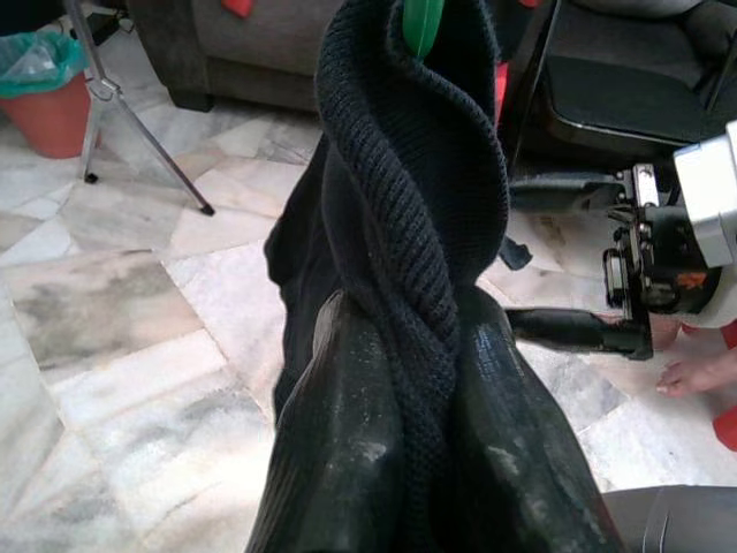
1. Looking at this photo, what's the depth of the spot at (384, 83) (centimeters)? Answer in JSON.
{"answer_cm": 7.1}
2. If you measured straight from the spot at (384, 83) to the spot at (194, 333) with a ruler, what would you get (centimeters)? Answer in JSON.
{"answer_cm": 102.6}
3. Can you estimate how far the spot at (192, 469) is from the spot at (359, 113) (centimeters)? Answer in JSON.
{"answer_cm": 91.1}
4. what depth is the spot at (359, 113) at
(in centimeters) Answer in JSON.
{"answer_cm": 6.9}
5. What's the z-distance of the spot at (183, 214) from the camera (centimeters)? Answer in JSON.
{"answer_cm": 123.8}
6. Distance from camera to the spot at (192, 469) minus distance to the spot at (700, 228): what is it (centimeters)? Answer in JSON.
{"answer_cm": 67.3}
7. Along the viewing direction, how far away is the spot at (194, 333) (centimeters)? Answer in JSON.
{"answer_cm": 100.6}
